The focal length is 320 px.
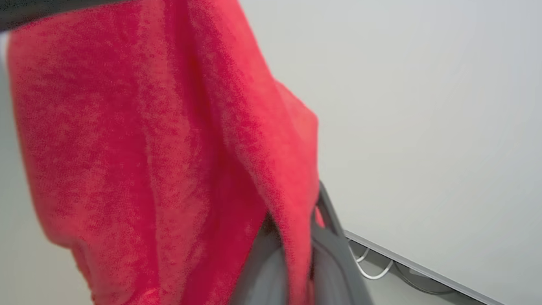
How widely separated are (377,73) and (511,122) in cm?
23.9

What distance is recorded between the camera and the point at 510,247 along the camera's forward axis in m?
0.537

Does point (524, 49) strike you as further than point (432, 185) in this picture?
No

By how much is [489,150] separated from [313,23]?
1.299 ft

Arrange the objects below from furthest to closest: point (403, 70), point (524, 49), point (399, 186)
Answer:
1. point (399, 186)
2. point (403, 70)
3. point (524, 49)

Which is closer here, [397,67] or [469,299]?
[397,67]

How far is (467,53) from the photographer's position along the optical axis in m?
0.480

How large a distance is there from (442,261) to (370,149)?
0.943 ft

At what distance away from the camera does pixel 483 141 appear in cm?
50.7

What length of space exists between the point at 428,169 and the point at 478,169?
85 mm

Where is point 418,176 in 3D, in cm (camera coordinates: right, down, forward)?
(29.0, 4.6, 59.7)

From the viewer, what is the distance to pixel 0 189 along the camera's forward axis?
35.86 inches

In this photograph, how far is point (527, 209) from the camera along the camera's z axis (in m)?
0.500

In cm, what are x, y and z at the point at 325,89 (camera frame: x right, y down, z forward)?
(11.2, -12.8, 64.9)

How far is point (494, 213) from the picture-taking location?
53.5cm

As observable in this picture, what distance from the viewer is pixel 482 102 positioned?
1.607 feet

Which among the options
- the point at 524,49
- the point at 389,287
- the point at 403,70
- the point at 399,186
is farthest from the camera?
the point at 389,287

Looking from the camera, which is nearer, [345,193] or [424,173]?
[424,173]

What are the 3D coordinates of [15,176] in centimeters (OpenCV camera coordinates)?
(-73.4, 6.9, 96.1)

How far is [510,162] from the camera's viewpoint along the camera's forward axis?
0.492 meters

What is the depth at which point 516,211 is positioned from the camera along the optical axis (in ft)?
1.680

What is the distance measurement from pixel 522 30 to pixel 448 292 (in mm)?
576

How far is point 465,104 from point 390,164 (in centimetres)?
17.8
